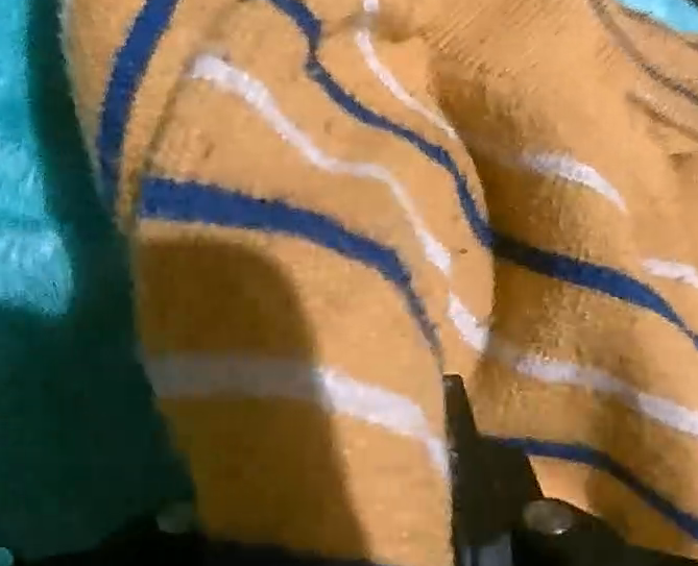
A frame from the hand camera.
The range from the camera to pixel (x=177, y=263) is 3.6 inches.
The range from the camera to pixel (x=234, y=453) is 3.4 inches.
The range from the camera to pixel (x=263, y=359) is 3.5 inches.
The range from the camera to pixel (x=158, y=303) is 3.6 inches.
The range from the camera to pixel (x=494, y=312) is 5.9 inches.
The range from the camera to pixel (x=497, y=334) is 5.9 inches.
